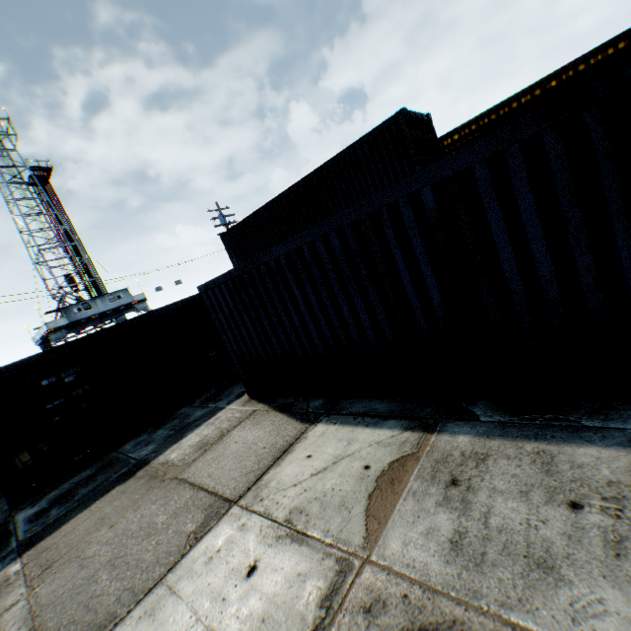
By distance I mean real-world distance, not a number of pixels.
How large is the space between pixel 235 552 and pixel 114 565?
183 cm

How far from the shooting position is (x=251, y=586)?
2916 millimetres

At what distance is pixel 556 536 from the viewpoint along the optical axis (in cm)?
232

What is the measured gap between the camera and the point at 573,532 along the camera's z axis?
2301 millimetres

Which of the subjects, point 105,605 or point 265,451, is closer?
point 105,605

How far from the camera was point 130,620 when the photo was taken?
10.1 feet

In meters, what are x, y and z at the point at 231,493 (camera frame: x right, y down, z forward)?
(-1.18, 2.48, 4.40)

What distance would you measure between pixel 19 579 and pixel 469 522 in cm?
610

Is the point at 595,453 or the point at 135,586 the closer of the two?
the point at 595,453

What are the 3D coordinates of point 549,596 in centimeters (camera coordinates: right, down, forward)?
(149, 179, 201)

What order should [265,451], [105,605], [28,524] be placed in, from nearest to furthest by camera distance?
[105,605], [265,451], [28,524]

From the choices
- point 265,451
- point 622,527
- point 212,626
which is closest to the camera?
point 622,527

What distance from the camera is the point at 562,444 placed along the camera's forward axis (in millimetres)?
3047

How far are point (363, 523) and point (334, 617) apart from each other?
812 mm

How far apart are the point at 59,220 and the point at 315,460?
49.0 metres

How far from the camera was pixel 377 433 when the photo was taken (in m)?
4.39

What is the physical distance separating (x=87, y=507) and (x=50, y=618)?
2519 millimetres

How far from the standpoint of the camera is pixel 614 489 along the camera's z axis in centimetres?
247

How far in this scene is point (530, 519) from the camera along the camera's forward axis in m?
2.51

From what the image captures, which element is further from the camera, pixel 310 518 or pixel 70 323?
pixel 70 323

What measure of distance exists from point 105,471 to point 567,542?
8.26 m

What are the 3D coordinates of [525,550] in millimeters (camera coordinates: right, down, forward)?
(1543, 1724, 2312)

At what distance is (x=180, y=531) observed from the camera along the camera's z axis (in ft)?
13.3
